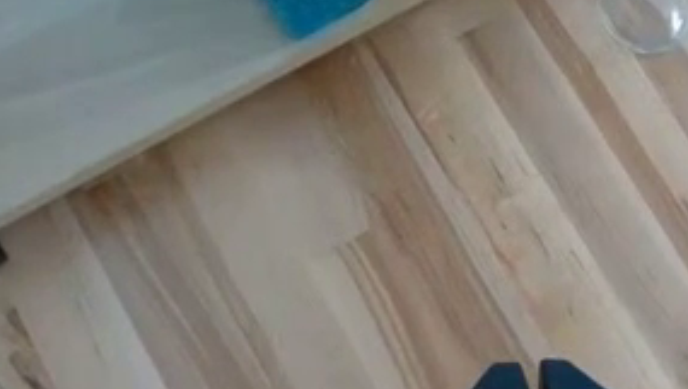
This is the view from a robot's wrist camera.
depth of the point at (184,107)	38.5 cm
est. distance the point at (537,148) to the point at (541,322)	9.7 cm
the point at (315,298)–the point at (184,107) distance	11.2 cm
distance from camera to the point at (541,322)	39.9 cm
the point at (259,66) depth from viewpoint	39.1 cm
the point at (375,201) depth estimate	41.9 cm
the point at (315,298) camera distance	40.3 cm
